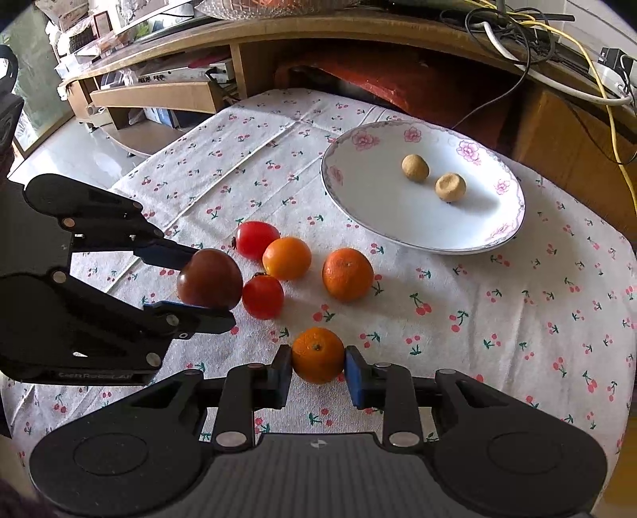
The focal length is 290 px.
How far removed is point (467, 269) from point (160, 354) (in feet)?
0.700

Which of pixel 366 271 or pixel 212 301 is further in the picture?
pixel 366 271

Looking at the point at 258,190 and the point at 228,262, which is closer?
the point at 228,262

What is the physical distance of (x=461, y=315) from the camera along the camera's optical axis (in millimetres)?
189

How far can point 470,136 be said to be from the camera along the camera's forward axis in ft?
1.147

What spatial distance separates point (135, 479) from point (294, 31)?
389 mm

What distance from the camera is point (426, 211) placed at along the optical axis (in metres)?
0.236

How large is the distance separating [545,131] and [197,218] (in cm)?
37.2

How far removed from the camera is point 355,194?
0.246m

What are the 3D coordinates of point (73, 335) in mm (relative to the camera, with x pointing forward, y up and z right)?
(86, -22, -98)

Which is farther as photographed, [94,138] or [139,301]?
[94,138]

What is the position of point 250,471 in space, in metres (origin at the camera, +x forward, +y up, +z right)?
(0.045, -0.035, -0.013)

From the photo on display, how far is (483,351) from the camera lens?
0.173 metres

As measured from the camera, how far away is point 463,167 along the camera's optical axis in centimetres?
26.2

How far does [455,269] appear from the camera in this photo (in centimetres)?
21.0

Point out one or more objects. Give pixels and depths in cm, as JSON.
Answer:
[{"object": "small mandarin", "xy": [317, 354], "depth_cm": 13.7}]

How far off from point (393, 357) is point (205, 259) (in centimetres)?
13.0

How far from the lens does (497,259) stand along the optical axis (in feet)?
0.695
